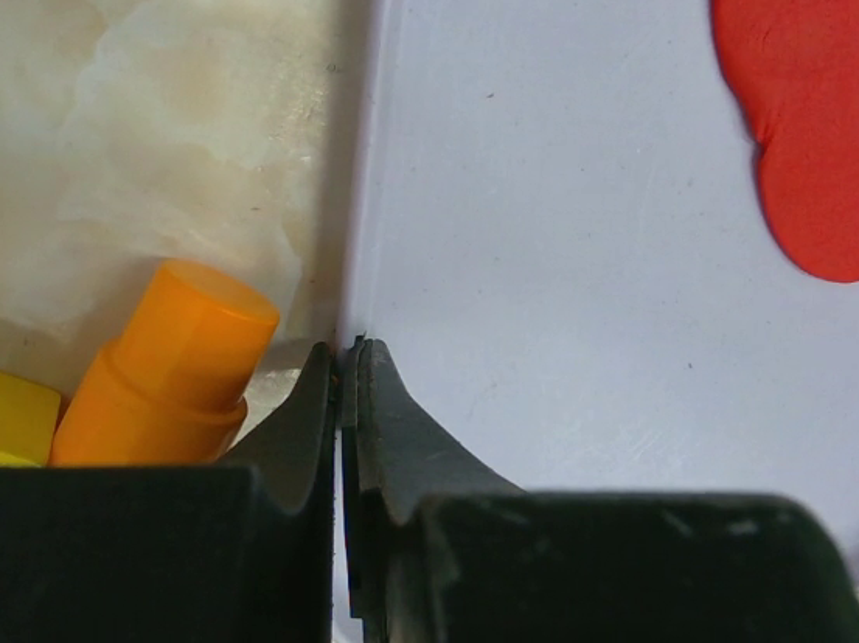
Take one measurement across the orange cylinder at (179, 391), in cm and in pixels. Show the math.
Actual size ≈ 3.0 cm
Opposite edges: (101, 349), (240, 424)
Size in the image = sqrt((240 - 101)^2 + (424 - 349)^2) = 158 px
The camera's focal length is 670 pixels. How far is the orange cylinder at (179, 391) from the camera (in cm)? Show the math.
Depth = focal length * actual size / size in the image = 670 * 3.0 / 158 = 12.7 cm
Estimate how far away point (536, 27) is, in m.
0.139
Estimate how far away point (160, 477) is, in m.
0.035
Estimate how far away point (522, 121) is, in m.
0.146
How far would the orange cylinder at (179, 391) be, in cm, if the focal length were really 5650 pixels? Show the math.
Depth = focal length * actual size / size in the image = 5650 * 3.0 / 158 = 107.3 cm
